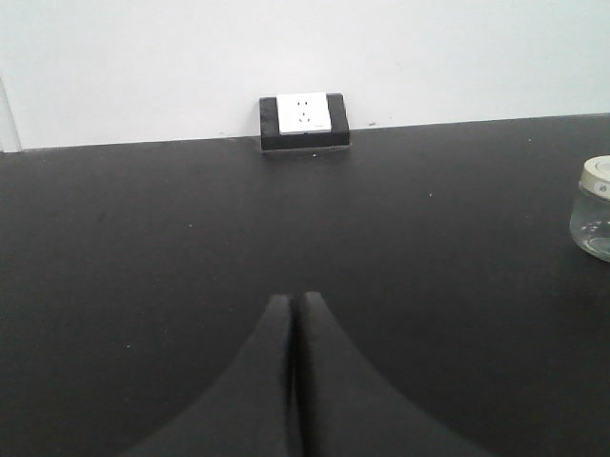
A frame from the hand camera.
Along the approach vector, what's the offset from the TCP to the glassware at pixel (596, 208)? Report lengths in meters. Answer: 0.281 m
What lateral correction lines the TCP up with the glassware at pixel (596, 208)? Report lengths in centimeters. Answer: 26.6 cm right
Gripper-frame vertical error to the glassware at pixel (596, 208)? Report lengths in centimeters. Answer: 8.2 cm down
